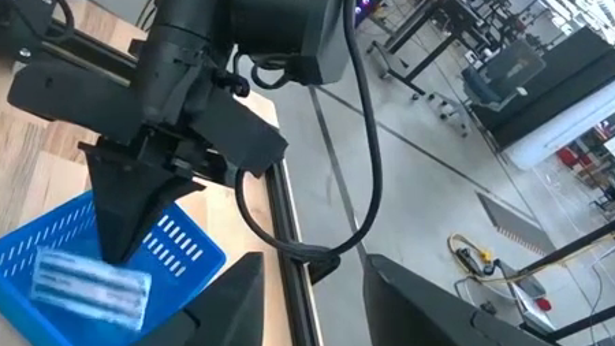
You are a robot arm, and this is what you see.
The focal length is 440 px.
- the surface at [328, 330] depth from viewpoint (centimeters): 176.8
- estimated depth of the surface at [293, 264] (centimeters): 49.5
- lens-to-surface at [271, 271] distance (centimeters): 48.9
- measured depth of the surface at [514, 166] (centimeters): 552.1
